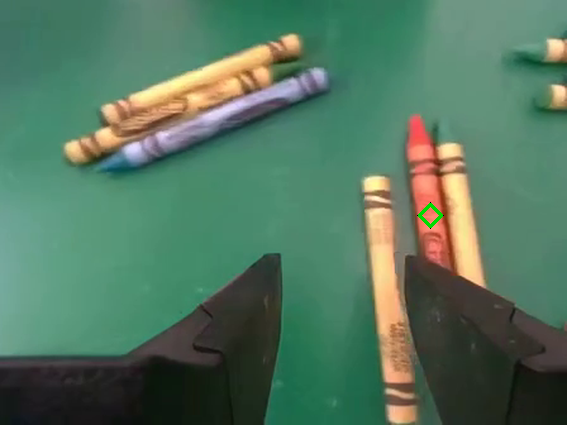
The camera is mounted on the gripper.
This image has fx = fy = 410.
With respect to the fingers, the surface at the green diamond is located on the right.
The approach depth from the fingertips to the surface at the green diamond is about 31mm.
